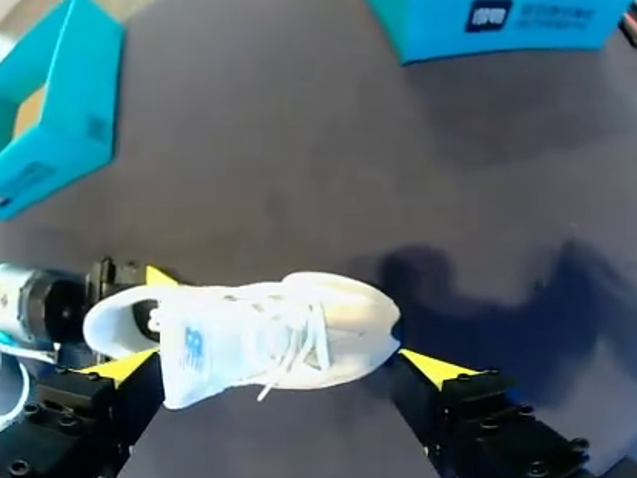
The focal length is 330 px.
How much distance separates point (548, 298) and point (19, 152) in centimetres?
65.5

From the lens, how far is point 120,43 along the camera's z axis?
420mm

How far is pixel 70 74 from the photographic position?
297 mm

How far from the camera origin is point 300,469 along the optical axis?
295 millimetres

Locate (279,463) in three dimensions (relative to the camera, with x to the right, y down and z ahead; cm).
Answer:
(-3.6, 25.3, 30.0)

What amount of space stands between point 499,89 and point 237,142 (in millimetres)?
321

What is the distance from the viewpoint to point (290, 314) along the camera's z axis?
9.00 inches

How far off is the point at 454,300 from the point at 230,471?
1.052 feet

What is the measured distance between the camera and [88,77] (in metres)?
0.335

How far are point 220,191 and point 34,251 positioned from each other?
38.5 cm

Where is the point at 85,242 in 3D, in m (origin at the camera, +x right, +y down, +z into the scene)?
(-0.332, 0.005, 0.378)

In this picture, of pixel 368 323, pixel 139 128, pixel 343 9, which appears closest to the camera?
pixel 368 323

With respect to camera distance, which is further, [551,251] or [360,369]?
[551,251]

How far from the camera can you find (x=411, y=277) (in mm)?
308

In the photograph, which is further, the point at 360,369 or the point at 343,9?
the point at 343,9

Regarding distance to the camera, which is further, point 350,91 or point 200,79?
point 200,79

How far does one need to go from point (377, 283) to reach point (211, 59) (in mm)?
362

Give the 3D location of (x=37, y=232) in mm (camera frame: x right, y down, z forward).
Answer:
(-478, -10, 402)

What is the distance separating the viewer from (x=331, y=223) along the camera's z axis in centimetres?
32.7

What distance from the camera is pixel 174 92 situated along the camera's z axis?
1.256 ft

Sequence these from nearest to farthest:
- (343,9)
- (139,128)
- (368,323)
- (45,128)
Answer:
(368,323) < (45,128) < (343,9) < (139,128)

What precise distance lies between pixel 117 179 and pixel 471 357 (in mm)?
486

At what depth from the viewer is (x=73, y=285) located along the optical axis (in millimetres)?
269
